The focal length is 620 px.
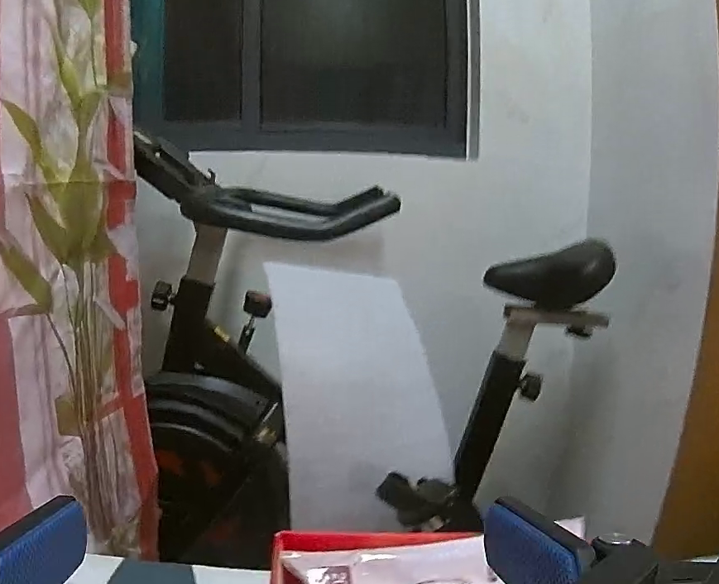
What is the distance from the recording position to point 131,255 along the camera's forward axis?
3.047ft

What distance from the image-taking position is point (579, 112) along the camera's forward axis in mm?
1324

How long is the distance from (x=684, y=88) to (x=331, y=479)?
924mm

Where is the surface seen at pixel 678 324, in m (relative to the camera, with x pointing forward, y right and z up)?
(0.947, 0.541, -0.042)

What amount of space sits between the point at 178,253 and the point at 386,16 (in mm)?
791

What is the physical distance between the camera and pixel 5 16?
51.7 cm

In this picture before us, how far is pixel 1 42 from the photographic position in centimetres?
51.5

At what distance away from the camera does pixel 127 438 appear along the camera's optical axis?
0.897 meters

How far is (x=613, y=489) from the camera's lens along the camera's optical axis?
3.703 feet

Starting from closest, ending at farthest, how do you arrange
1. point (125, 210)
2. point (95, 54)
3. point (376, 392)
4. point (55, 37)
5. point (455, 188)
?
point (55, 37) → point (95, 54) → point (125, 210) → point (376, 392) → point (455, 188)

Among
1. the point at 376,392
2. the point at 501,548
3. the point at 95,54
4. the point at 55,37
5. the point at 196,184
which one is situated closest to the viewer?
the point at 501,548

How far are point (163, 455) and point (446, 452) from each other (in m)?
0.553

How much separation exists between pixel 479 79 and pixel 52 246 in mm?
995

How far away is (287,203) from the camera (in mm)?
1299

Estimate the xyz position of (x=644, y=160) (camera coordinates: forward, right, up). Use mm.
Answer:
(1089, 552, 262)

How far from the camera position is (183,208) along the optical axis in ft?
2.906

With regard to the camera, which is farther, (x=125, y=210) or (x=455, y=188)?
(x=455, y=188)

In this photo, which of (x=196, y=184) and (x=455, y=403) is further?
(x=455, y=403)

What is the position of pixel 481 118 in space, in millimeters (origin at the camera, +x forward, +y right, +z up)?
(1330, 276, 388)

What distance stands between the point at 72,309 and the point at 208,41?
3.223 ft

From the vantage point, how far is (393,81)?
1454 millimetres

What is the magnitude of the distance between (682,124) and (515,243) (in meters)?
0.525

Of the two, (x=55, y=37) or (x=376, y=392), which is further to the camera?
(x=376, y=392)
